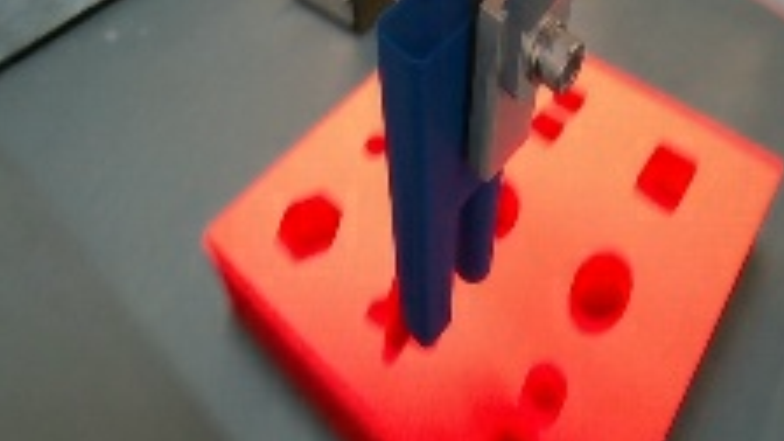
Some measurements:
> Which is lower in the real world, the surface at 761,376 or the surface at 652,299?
the surface at 761,376
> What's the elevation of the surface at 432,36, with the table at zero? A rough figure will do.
197 millimeters
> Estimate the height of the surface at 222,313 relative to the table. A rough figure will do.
0 millimeters
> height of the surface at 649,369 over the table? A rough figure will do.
49 millimeters
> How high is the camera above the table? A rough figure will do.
263 millimeters
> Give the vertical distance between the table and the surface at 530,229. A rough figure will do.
49 millimeters
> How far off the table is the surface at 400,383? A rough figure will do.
49 millimeters
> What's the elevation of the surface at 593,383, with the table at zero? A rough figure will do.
49 millimeters
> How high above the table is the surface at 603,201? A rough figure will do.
49 millimeters
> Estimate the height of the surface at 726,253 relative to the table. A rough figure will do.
49 millimeters
